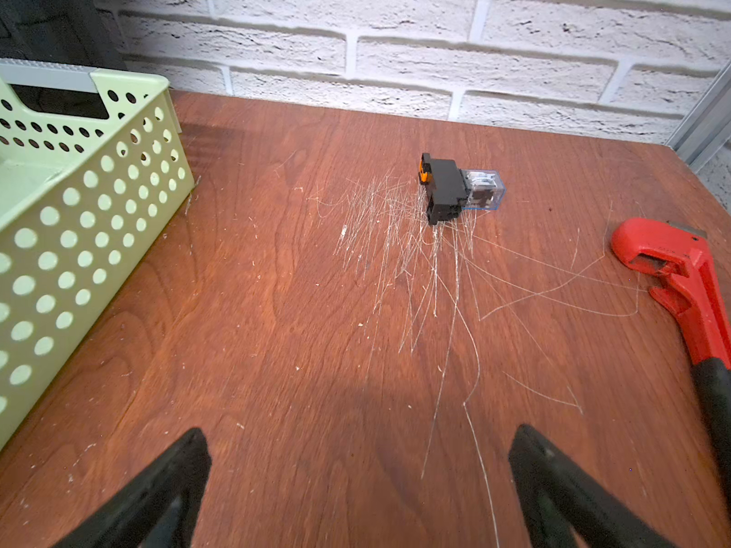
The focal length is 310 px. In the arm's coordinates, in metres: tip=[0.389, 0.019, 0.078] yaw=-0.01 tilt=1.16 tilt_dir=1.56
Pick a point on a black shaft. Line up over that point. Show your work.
Black shaft: pixel (721, 391)
Going straight down, the gripper lands at: (364, 482)
Offset right in the picture ≈ 0.194 m
Offset up in the picture ≈ 0.041 m
Picture right, in the arm's axes = (cos(yaw), sin(yaw)) = (cos(-0.01), sin(-0.01)) = (1.000, -0.010)
Picture up, in the arm's axes = (-sin(yaw), cos(yaw)) = (0.010, 1.000)
Move = offset right × picture right + offset up × picture up = 0.194 × (1.000, -0.010) + 0.041 × (0.010, 1.000) = (0.194, 0.039) m
Goal = tip + move = (0.389, 0.019) + (0.194, 0.039) = (0.583, 0.058) m
Distance to move = √(0.194² + 0.039²) = 0.198 m
Already lined up (within 0.02 m)? 0.198 ≥ 0.02, so no
